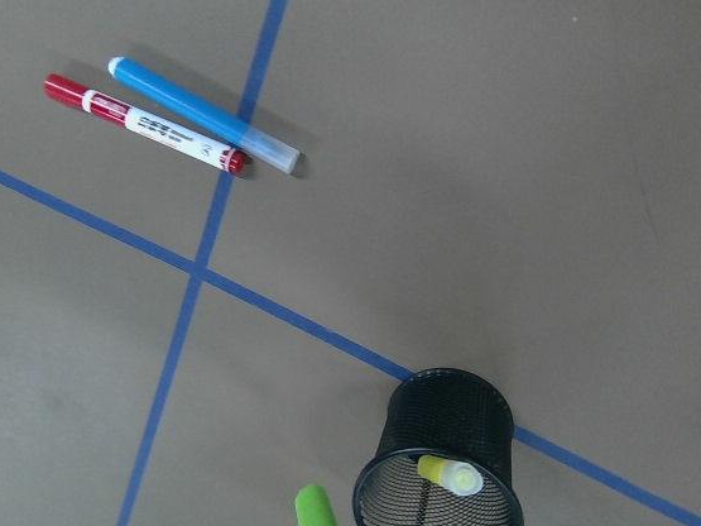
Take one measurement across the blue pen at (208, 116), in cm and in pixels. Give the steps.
Actual size ≈ 13.5 cm
Opposite edges: (109, 62), (294, 163)
Apparent size = √((294 − 109)² + (163 − 62)²) = 211 px
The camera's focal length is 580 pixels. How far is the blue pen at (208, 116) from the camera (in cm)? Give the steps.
Depth = focal length × actual size / apparent size = 580 × 13.5 / 211 = 37.1 cm
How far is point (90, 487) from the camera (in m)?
0.534
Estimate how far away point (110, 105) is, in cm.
37.7
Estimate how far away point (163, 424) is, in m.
0.478
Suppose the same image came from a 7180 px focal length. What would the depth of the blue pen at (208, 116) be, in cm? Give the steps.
Depth = focal length × actual size / apparent size = 7180 × 13.5 / 211 = 459.4 cm
